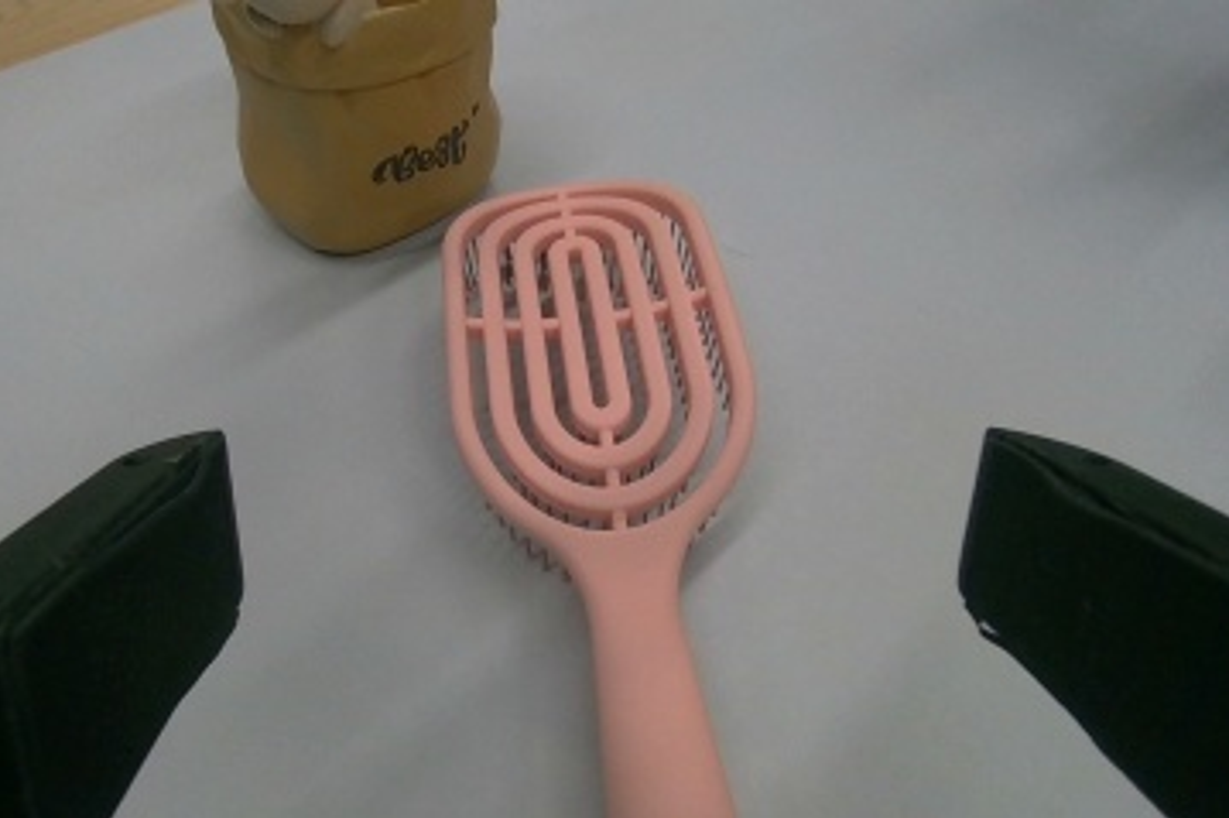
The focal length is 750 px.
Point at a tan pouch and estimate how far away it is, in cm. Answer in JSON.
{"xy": [361, 128], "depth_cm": 20.6}
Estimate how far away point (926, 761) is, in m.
0.167
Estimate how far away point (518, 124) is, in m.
0.286
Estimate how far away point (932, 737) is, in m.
0.170
